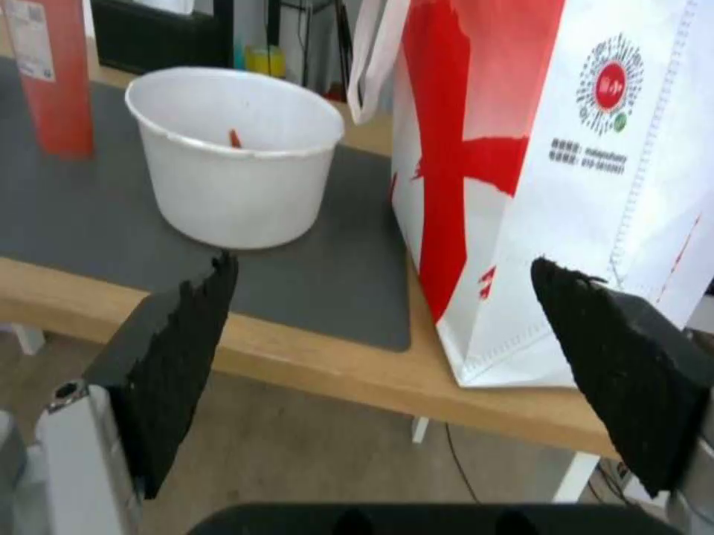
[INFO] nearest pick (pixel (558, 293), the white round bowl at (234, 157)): Pixel (558, 293)
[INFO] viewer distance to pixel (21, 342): 1174mm
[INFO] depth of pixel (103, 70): 689mm
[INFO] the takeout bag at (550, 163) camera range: 243mm
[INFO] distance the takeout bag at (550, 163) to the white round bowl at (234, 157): 250mm
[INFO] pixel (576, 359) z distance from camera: 104mm
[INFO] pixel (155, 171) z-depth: 354mm
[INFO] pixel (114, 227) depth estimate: 368mm
